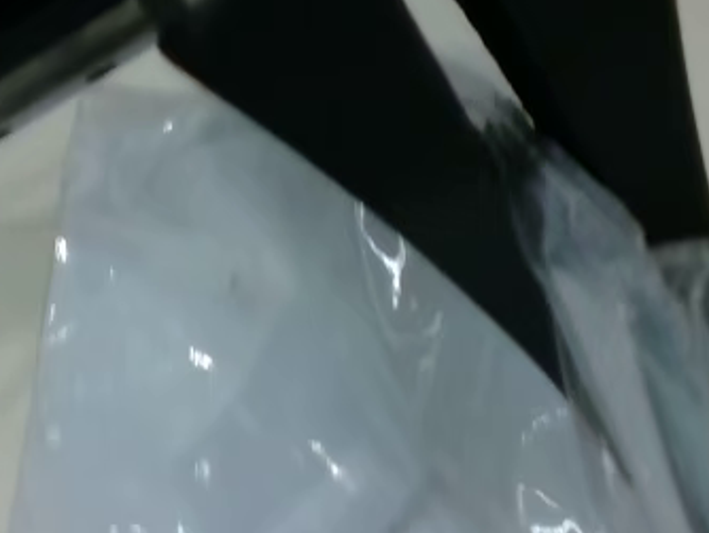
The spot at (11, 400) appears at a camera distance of 31.0 centimetres.
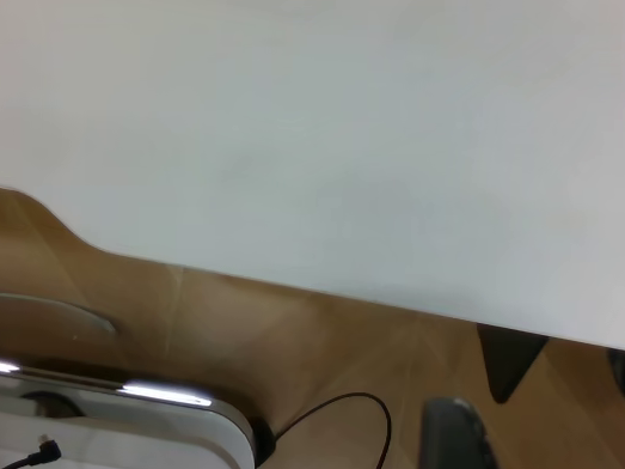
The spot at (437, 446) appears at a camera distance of 10.6 centimetres.
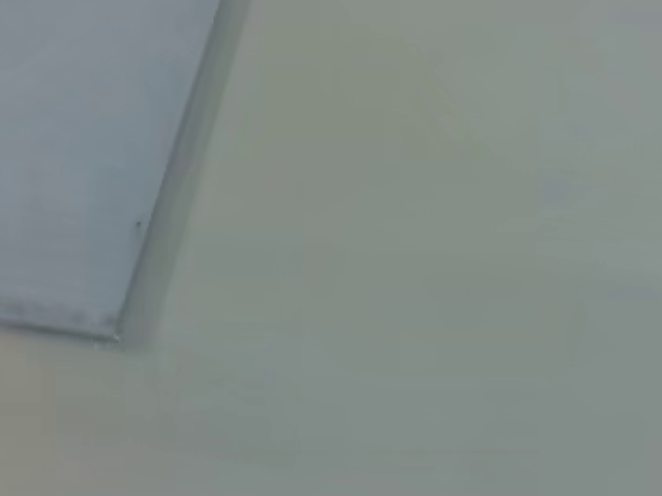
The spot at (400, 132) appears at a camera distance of 58.6 centimetres.
